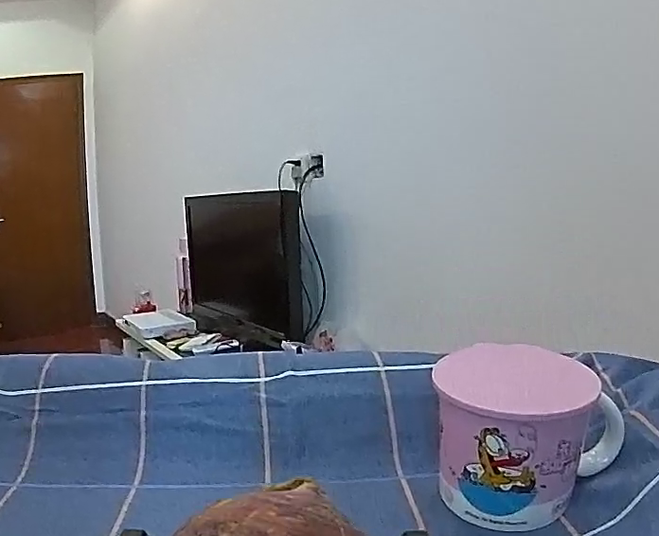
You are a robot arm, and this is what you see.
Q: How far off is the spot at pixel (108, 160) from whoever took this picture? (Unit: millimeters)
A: 3820
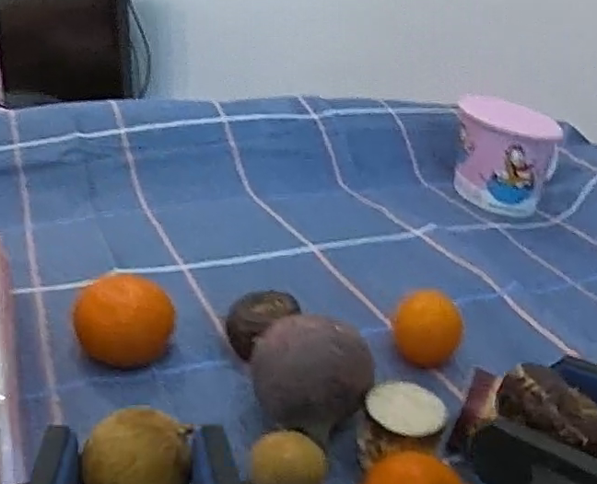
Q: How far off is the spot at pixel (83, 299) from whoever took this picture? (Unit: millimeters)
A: 235
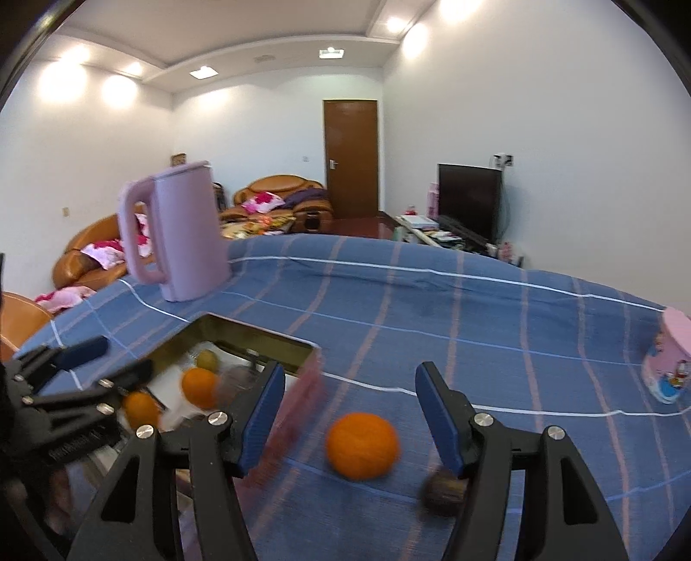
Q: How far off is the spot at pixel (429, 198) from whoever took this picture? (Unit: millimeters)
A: 2194
